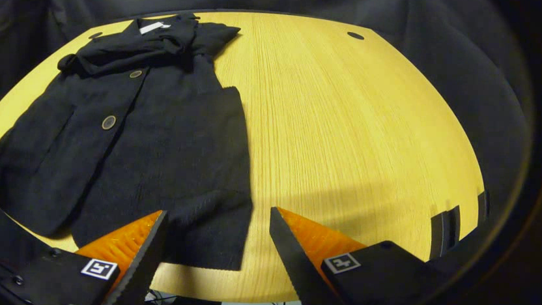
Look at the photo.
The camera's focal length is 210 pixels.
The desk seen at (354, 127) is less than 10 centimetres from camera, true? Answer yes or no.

no

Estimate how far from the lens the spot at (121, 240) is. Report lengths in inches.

approximately 3.4 inches

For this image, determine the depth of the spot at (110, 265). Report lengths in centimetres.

approximately 5.8 centimetres

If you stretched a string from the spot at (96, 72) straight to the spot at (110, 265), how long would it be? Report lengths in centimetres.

approximately 37.0 centimetres

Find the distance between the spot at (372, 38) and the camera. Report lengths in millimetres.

approximately 551 millimetres

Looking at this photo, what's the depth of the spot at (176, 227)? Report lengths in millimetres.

approximately 147 millimetres

